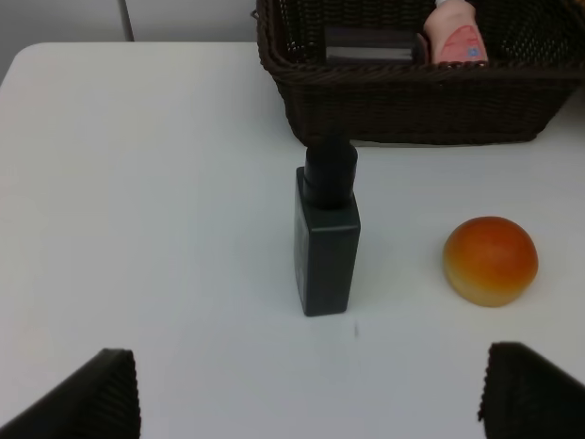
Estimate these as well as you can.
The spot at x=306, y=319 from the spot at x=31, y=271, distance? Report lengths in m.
Around 0.215 m.
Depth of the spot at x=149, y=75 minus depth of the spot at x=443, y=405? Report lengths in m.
Around 0.222 m.
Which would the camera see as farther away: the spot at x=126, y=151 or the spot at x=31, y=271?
The spot at x=126, y=151.
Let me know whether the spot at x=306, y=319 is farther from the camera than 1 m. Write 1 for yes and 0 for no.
0
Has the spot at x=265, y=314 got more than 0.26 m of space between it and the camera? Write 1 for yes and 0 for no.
1
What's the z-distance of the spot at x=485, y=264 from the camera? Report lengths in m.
Around 0.415 m.
